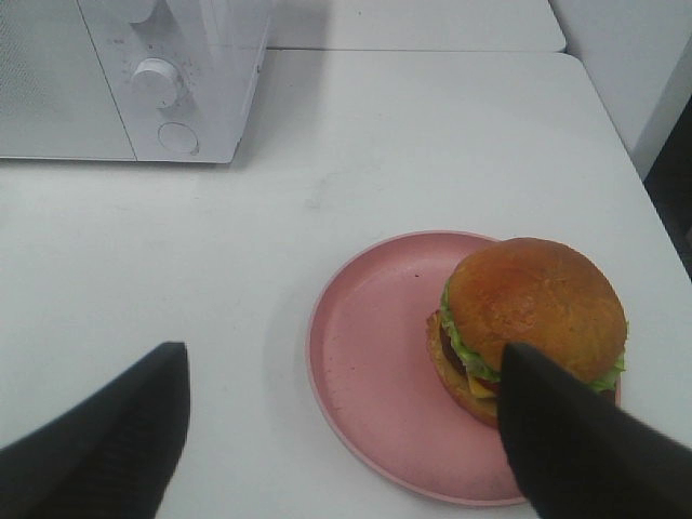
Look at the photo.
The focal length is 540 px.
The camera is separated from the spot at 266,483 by 341 mm.
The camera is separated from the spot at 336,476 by 344 mm.
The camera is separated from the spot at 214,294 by 440 mm.
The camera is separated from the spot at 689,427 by 365 mm.
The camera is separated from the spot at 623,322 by 307 mm.
